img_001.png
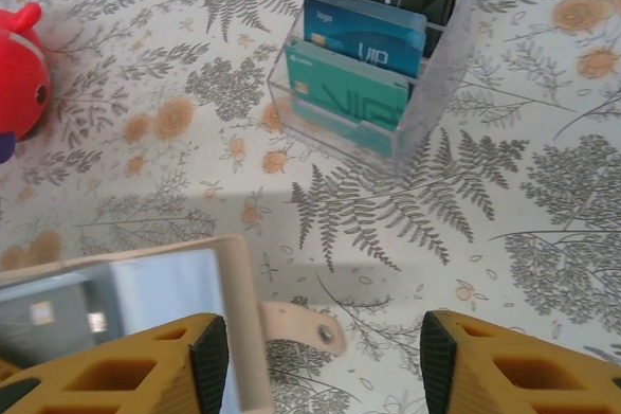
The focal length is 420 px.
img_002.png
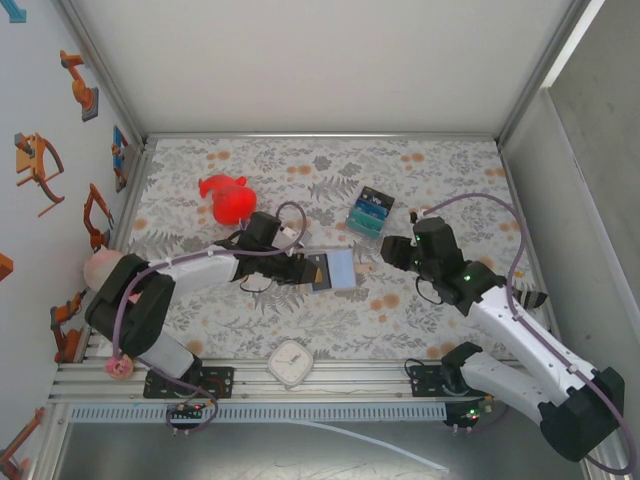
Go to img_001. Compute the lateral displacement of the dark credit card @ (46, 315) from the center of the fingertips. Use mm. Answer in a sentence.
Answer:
Compared with the fingertips, the dark credit card @ (46, 315) sits off to the side by 142 mm left.
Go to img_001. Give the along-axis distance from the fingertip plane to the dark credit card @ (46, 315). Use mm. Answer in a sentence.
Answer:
Looking down the gripper's axis, the fingertips are behind the dark credit card @ (46, 315) by 91 mm.
